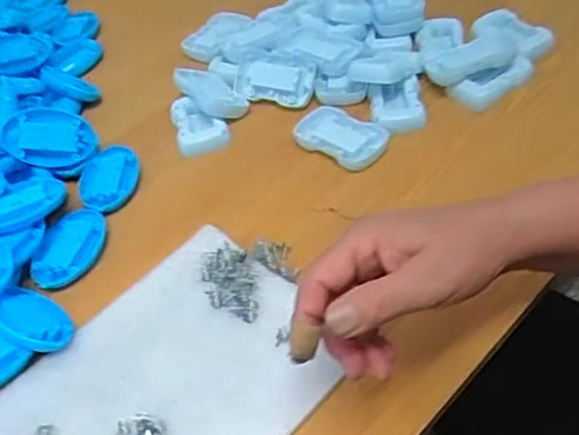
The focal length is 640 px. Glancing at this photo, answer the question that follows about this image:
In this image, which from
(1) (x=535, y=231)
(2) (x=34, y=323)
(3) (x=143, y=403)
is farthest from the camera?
(2) (x=34, y=323)

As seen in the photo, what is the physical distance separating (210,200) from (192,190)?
2.0 cm

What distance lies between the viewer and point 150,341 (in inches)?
19.20

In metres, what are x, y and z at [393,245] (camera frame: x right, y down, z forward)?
(0.057, 0.015, 0.349)

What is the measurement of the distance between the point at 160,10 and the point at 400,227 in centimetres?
97.1

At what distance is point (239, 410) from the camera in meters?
0.44

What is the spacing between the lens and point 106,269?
575 mm

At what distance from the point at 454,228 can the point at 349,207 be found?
0.738 feet

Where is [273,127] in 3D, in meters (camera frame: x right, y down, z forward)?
(-0.016, -0.093, 0.659)

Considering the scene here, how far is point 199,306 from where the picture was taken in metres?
0.51

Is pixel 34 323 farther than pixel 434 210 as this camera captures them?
Yes

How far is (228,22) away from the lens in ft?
2.56

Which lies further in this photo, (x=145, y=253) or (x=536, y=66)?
(x=536, y=66)

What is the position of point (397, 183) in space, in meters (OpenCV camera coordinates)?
(0.100, -0.032, 0.588)

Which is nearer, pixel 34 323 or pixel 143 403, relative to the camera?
pixel 143 403

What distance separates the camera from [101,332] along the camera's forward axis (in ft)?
1.64

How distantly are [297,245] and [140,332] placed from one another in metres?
0.15

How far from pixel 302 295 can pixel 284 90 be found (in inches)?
14.68

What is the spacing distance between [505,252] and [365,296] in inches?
3.31

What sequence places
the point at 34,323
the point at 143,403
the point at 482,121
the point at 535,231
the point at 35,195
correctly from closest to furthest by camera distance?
the point at 535,231 < the point at 143,403 < the point at 34,323 < the point at 35,195 < the point at 482,121

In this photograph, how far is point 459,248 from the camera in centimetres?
33.7

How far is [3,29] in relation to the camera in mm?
777

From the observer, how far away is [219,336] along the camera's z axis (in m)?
0.48
